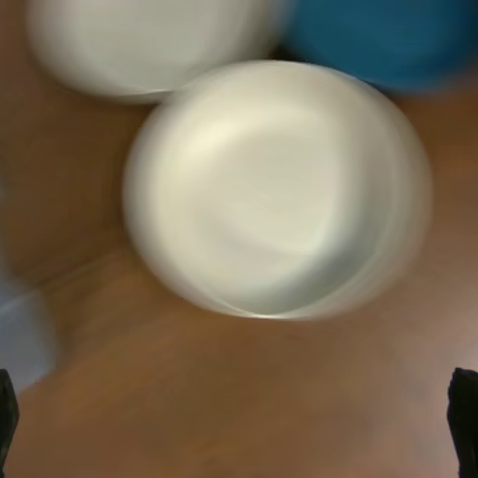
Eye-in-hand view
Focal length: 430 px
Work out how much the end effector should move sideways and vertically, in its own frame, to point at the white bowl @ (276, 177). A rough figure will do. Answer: right by 4 centimetres, down by 4 centimetres
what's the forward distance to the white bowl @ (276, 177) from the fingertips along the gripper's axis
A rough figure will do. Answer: 29 centimetres
